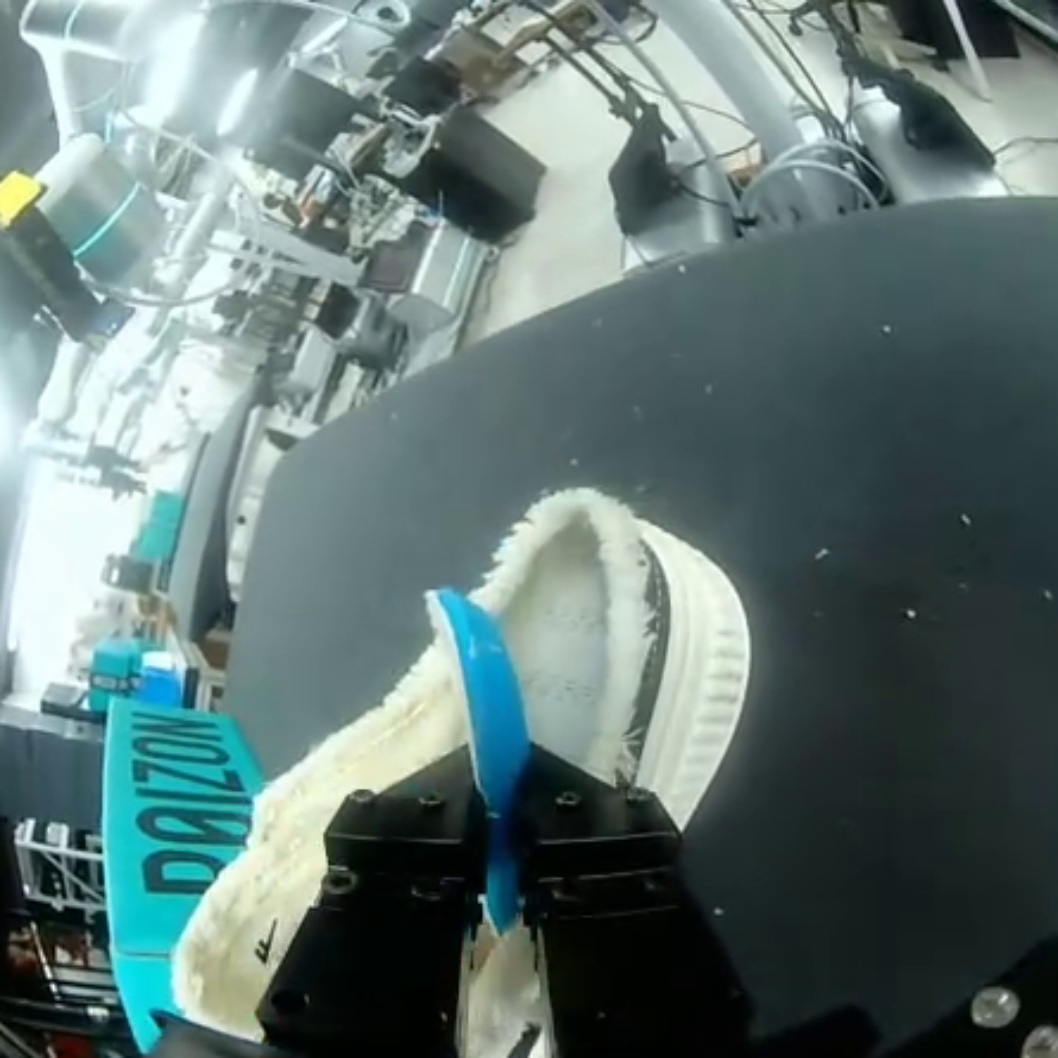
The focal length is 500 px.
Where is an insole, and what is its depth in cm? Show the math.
Location: (483, 697)
Edge pixels: (470, 760), (531, 749)
Apparent span = sqrt((531 - 470)^2 + (760 - 749)^2) = 62 px
Actual span ≈ 1.3 cm
Depth = focal length * actual span / apparent span = 500 * 1.3 / 62 = 10.5 cm
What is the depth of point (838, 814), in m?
0.101
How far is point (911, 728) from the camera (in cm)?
9.2
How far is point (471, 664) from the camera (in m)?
0.109
